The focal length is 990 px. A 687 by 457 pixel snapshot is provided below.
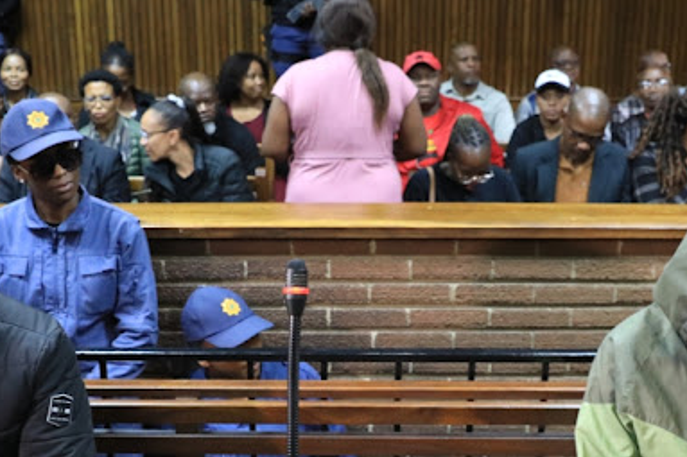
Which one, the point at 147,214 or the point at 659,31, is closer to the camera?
the point at 147,214

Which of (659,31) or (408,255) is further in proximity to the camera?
(659,31)

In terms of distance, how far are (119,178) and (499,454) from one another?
6.81 ft

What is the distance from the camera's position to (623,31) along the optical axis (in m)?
8.22

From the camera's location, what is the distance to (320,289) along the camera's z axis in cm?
330

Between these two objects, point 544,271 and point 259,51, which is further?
point 259,51

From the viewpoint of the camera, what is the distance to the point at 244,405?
2617mm

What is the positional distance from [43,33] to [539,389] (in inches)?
263

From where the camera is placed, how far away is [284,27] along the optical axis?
24.4ft

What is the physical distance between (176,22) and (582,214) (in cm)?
564

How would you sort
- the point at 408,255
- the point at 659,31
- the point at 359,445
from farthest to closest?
1. the point at 659,31
2. the point at 408,255
3. the point at 359,445

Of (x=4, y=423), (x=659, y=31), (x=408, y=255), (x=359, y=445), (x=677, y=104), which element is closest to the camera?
(x=4, y=423)

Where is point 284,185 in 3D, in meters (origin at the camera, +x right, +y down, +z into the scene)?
(-0.25, -0.18, 4.11)

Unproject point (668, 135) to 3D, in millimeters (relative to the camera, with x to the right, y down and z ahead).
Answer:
(1331, -382, 4018)

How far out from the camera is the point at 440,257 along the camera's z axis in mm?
3272

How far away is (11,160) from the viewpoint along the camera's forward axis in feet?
9.25

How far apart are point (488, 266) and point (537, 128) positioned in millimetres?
1992

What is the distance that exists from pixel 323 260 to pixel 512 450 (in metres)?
0.94

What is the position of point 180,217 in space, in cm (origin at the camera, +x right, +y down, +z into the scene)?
(-54, -4, 328)

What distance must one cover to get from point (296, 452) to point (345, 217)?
2.18 metres

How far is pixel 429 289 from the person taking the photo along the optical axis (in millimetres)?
3313

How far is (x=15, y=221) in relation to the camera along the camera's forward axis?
2.97 metres

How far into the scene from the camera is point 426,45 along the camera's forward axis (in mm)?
8275
